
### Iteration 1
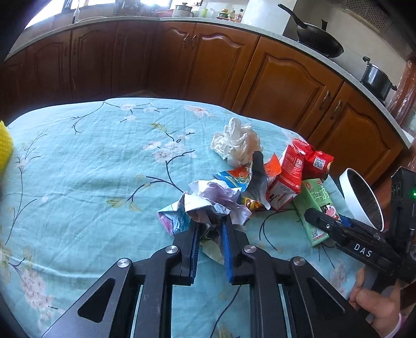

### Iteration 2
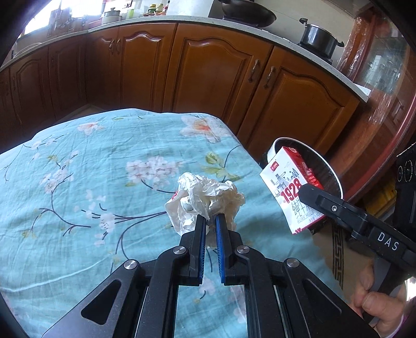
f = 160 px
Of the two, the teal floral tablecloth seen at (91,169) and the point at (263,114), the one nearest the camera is the teal floral tablecloth seen at (91,169).
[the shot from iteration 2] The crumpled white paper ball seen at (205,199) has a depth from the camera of 4.6 inches.
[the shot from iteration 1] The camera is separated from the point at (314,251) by 6.3 inches.
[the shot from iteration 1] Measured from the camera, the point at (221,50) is 27.9 inches away.
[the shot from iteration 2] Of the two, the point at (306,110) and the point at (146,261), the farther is the point at (306,110).
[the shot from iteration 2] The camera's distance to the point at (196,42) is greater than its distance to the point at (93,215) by 15.1 inches.
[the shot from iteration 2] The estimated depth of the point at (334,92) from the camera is 17.7 inches.
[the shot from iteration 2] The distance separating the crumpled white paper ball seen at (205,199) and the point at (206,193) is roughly 0.2 inches.
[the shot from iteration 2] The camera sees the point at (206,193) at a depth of 4.6 inches.
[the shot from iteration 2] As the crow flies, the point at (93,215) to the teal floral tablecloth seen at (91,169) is 3.1 inches.
